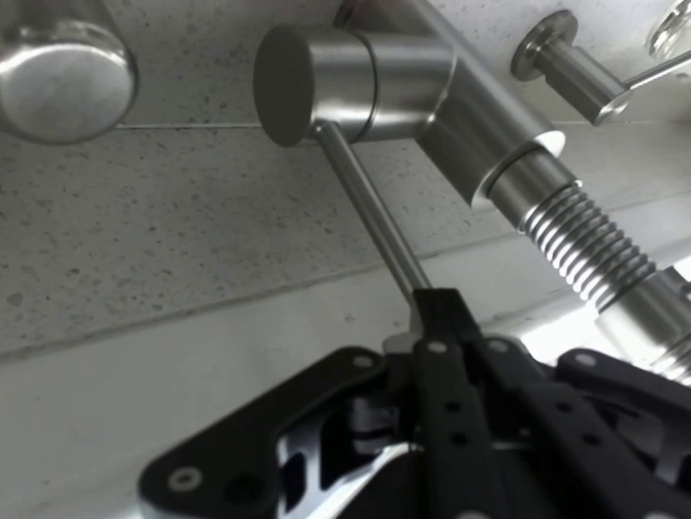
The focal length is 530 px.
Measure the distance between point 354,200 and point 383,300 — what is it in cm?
7.5

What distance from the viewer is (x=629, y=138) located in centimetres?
53.3

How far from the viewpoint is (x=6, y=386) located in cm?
15.3

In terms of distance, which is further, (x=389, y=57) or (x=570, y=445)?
(x=389, y=57)

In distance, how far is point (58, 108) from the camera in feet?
0.469

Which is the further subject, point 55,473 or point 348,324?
point 348,324

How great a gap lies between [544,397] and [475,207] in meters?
0.140

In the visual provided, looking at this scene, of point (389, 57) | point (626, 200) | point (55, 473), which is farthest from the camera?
point (626, 200)

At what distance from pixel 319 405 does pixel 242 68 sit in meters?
0.196

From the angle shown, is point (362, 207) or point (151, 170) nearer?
point (362, 207)

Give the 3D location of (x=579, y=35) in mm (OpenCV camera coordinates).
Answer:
(170, -163, 388)

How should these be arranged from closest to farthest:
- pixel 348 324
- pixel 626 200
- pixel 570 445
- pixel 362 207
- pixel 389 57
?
pixel 570 445, pixel 362 207, pixel 389 57, pixel 348 324, pixel 626 200

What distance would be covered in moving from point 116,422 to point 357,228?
0.477ft

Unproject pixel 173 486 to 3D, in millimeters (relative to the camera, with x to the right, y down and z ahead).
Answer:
(-27, 35, 82)

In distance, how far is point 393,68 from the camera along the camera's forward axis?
0.678 feet

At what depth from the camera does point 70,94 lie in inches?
5.58

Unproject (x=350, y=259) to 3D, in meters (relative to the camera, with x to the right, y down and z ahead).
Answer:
(0.002, 0.000, 0.251)

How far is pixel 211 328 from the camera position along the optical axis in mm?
195

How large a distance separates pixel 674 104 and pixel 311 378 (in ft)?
2.120

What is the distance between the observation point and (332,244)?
0.825ft

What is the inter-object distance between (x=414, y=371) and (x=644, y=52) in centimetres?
46.7

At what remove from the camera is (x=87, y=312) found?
17.7 cm

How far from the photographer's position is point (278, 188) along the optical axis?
0.259m
